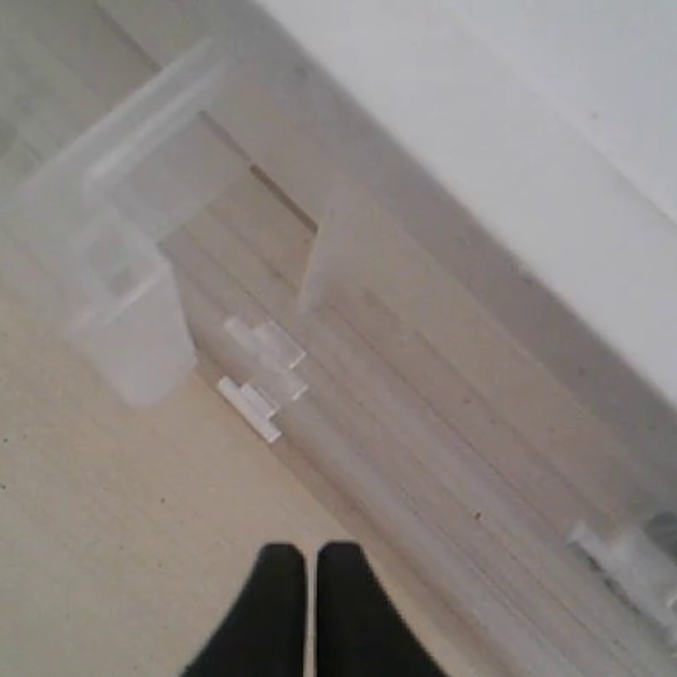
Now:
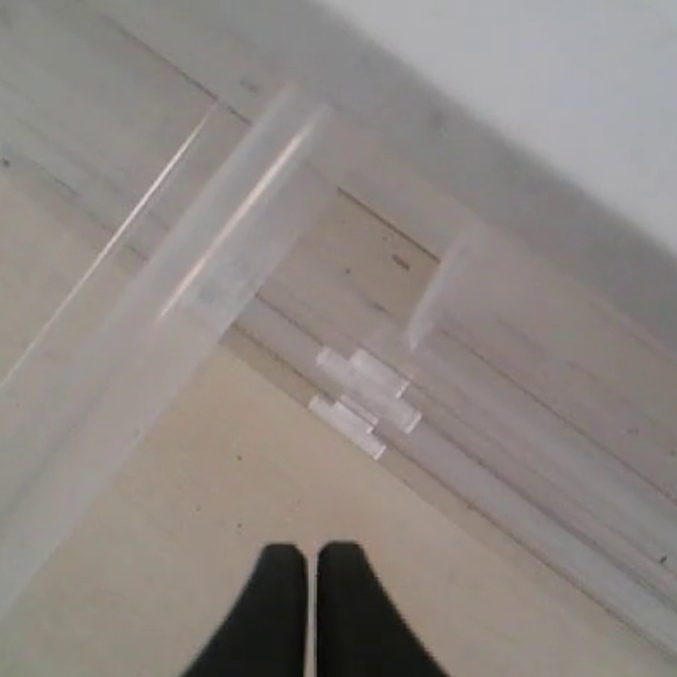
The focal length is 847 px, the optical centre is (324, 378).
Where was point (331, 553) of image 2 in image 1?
on the gripper
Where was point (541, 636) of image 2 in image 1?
hidden
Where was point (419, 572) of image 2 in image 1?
hidden
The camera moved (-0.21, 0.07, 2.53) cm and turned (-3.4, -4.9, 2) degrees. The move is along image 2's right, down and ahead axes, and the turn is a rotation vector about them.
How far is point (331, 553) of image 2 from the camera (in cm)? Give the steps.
Same point in image 1: it moves with the camera, so can't triangulate
Depth ≈ 11.5 cm
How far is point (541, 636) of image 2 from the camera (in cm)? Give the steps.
Same point in image 1: hidden, so can't triangulate
Depth ≈ 29.4 cm
